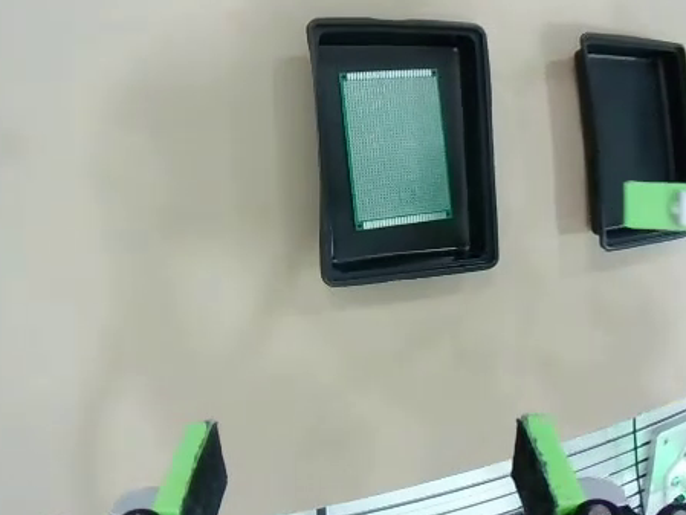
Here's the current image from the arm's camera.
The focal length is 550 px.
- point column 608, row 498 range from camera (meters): 0.104
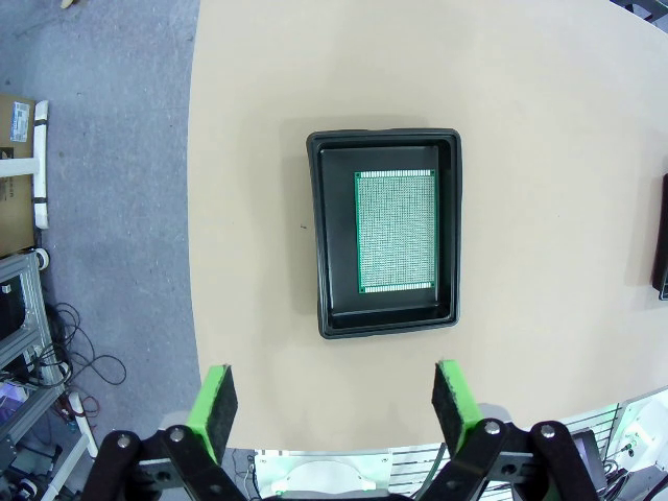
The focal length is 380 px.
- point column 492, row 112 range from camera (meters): 0.342
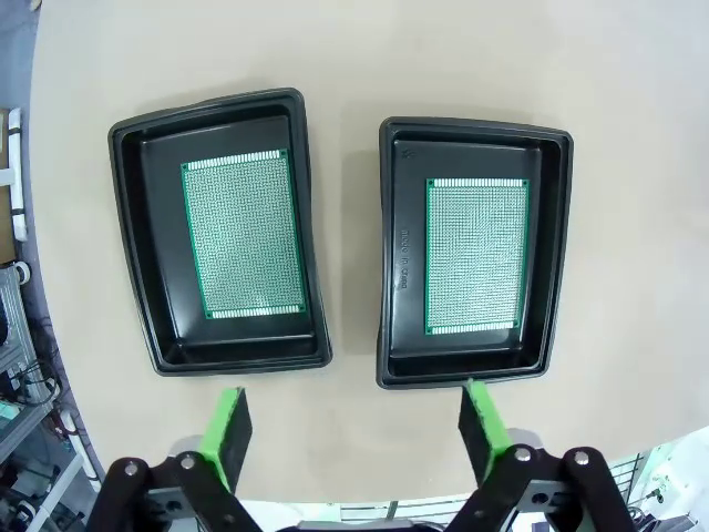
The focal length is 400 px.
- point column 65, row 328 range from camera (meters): 0.296
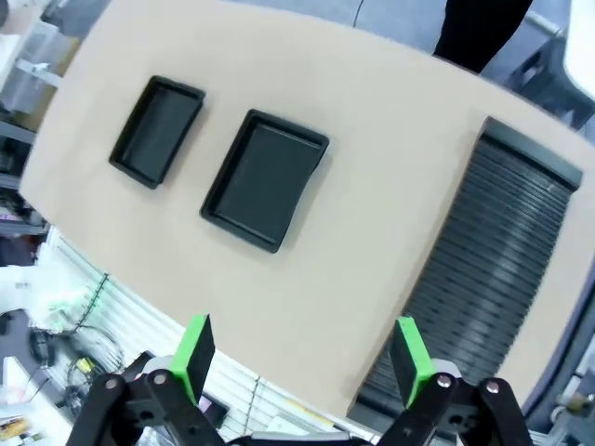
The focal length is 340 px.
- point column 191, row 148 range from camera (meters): 0.546
